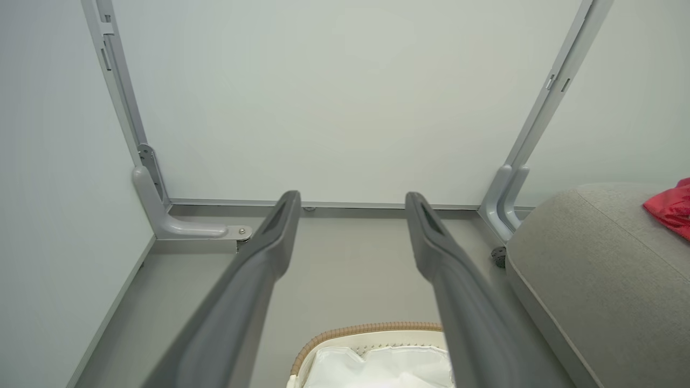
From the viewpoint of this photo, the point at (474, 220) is 912 mm away.
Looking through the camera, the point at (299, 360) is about 363 mm away.
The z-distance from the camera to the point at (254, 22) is 500 mm.
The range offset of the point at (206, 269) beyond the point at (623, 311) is 241 mm.
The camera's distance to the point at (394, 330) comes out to 428 mm.
